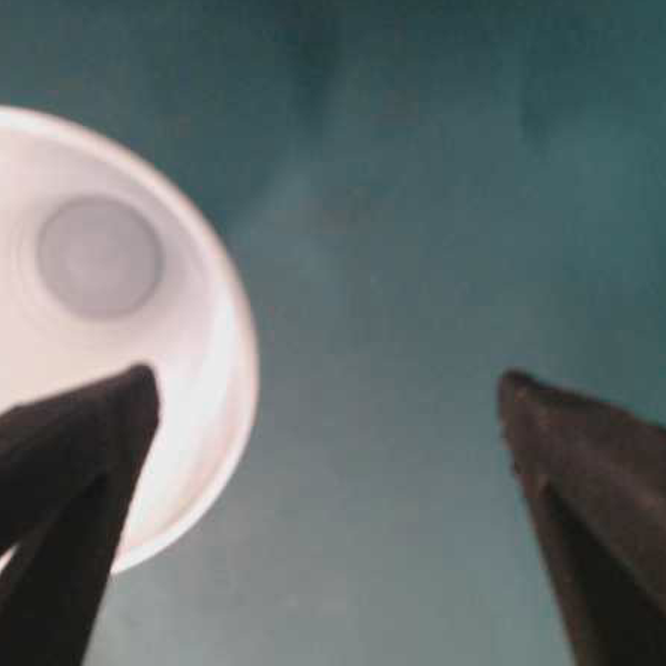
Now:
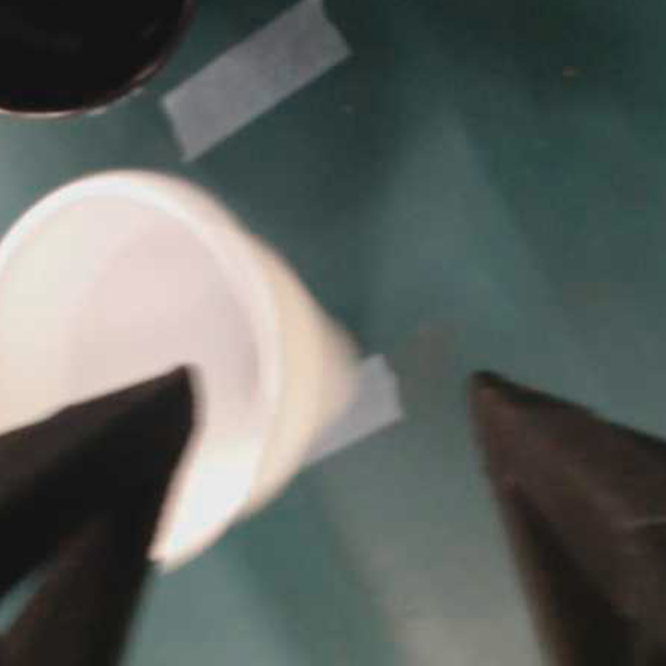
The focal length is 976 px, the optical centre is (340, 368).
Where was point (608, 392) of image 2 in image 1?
[325, 323]
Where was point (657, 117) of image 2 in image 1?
[438, 40]
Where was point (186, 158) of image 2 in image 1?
out of view
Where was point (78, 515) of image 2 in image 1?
on the gripper
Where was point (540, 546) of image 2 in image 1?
on the gripper
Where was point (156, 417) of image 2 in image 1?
on the gripper
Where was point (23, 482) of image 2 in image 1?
on the gripper
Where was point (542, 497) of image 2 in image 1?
on the gripper
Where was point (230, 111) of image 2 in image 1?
out of view
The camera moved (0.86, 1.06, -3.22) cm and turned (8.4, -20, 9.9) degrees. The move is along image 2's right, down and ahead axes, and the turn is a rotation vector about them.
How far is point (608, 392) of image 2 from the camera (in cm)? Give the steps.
Same point in image 1: (325, 323)
Lens distortion: small
Without the rotation = (325, 323) rotated by (-8.4, 20, -9.9) degrees = (683, 441)
Disparity in x = 683 - 608 = 75 px
Pixels from centre = 683 - 340 = 343 px
Depth = (focal length * move right - pixels from centre * move ahead) / disparity = (976 * 0.86 - 343 * (-3.22)) / 75 = (839.36 - (-1104.46)) / 75 = 1943.82 / 75 = 25.9 cm
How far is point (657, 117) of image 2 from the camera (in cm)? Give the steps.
Same point in image 1: (438, 40)
Lens distortion: small
Without the rotation = (438, 40) rotated by (-8.4, 20, -9.9) degrees = (746, 128)
Disparity in x = 746 - 657 = 89 px
Pixels from centre = 746 - 340 = 406 px
Depth = (focal length * move right - pixels from centre * move ahead) / disparity = (976 * 0.86 - 406 * (-3.22)) / 89 = (839.36 - (-1307.32)) / 89 = 2146.68 / 89 = 24.1 cm
